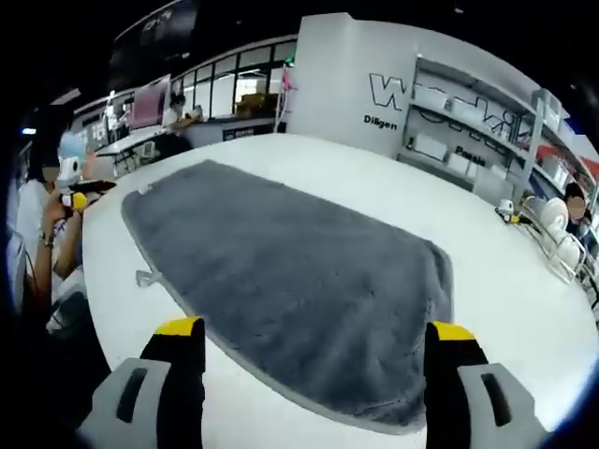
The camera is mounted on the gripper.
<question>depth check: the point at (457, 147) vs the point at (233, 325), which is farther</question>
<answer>point at (457, 147)</answer>
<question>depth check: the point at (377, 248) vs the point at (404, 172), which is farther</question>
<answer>point at (404, 172)</answer>
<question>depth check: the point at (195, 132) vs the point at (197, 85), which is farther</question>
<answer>point at (197, 85)</answer>
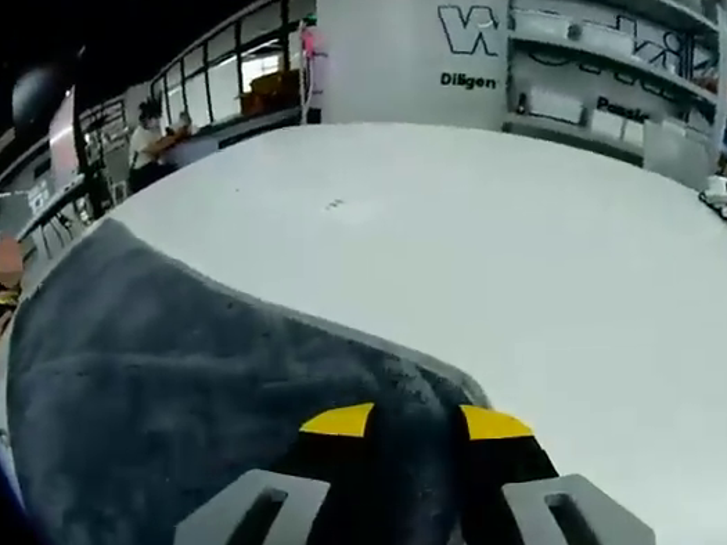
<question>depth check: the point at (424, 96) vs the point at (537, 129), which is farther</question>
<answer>point at (424, 96)</answer>
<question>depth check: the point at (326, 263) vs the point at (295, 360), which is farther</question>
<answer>point at (326, 263)</answer>
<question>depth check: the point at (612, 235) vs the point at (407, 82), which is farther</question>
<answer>point at (407, 82)</answer>
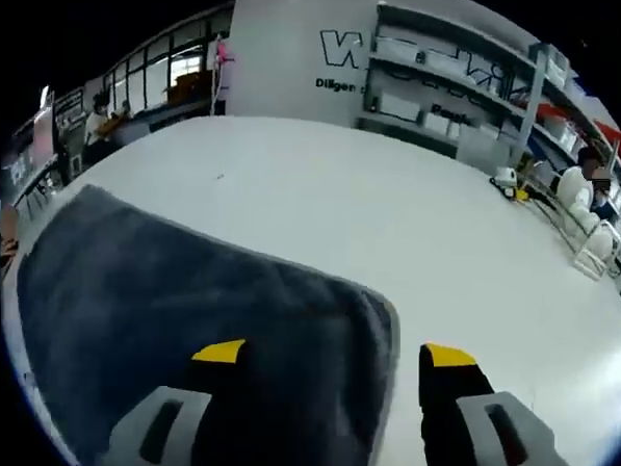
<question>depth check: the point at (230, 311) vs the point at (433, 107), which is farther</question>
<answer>point at (433, 107)</answer>
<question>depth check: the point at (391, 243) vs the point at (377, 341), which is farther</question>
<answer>point at (391, 243)</answer>
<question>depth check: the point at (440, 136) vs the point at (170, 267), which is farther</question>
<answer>point at (440, 136)</answer>
